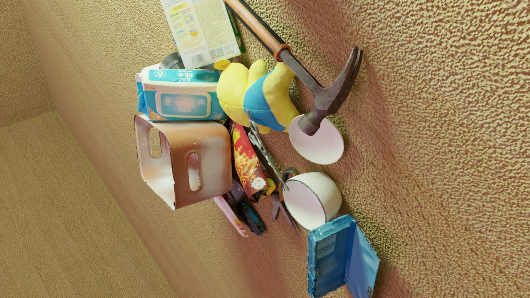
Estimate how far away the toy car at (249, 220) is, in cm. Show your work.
Edge pixels: (238, 202), (262, 233)
True span parallel to the image plane ~ 10.6 cm
Span in the image = sqrt((262 - 238)**2 + (233 - 202)**2) = 39 px
Focal length ~ 380 px
Distance from the camera = focal length * true span / span in the image = 380 * 10.6 / 39 = 103.3 cm
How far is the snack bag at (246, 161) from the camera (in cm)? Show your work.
Edge pixels: (231, 120), (230, 204)
True span parallel to the image plane ~ 19.4 cm
Span in the image = sqrt((231 - 230)**2 + (204 - 120)**2) = 84 px
Distance from the camera = focal length * true span / span in the image = 380 * 19.4 / 84 = 87.8 cm
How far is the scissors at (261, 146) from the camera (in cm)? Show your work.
Edge pixels: (246, 110), (286, 190)
True span parallel to the image plane ~ 16.5 cm
Span in the image = sqrt((286 - 246)**2 + (190 - 110)**2) = 89 px
Distance from the camera = focal length * true span / span in the image = 380 * 16.5 / 89 = 70.4 cm
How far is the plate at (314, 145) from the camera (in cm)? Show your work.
Edge pixels: (289, 139), (343, 139)
True span parallel to the image plane ~ 9.3 cm
Span in the image = 343 - 289 = 54 px
Distance from the camera = focal length * true span / span in the image = 380 * 9.3 / 54 = 65.4 cm
